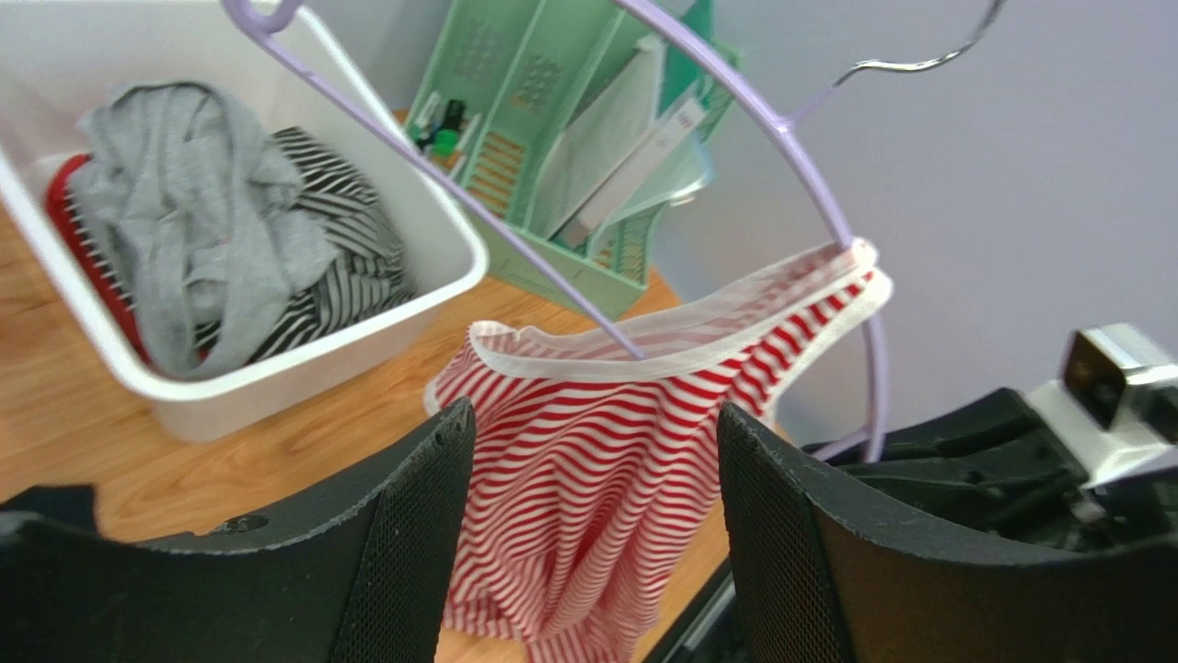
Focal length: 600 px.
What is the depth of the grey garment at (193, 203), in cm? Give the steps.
True size: about 20.5 cm
Edge pixels: (134, 85), (263, 341)
Size in the image = sqrt((263 - 134)^2 + (341 - 85)^2) = 287 px
Depth = focal length * true size / size in the image = 600 * 20.5 / 287 = 42.9 cm
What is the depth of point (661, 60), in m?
0.66
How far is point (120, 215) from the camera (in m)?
0.42
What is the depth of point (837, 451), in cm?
32.4
